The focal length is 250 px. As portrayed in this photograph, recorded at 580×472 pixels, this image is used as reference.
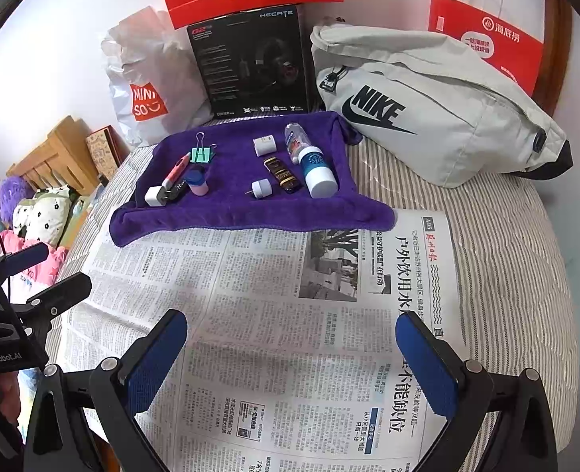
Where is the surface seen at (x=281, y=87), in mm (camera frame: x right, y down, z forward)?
(-17, -288, 414)

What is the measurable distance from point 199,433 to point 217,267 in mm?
192

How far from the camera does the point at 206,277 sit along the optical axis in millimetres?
279

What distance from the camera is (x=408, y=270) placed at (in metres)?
0.246

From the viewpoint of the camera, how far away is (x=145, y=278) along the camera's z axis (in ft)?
0.949

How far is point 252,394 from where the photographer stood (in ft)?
0.628

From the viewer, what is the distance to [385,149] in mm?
369

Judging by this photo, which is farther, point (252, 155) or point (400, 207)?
point (252, 155)

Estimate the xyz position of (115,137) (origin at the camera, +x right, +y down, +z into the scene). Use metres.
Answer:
(-0.635, -0.362, 0.675)

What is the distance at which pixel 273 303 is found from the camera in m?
0.251

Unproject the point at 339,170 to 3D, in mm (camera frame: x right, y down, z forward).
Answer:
(64, -85, 306)

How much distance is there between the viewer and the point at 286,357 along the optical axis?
0.207 m

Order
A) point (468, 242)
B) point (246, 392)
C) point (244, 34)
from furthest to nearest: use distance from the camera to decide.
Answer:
1. point (244, 34)
2. point (468, 242)
3. point (246, 392)

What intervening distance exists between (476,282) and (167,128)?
23.96 inches

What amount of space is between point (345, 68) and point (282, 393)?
0.472 metres

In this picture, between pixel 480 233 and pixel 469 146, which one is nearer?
pixel 469 146

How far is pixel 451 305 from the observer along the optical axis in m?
0.215

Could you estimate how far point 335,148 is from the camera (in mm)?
336

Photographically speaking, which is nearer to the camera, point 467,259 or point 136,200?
point 467,259

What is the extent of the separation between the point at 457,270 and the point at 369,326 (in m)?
0.130

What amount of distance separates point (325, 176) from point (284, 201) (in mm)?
62

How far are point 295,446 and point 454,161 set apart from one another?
14.77 inches

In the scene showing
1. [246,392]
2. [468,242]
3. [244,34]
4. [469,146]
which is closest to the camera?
[246,392]
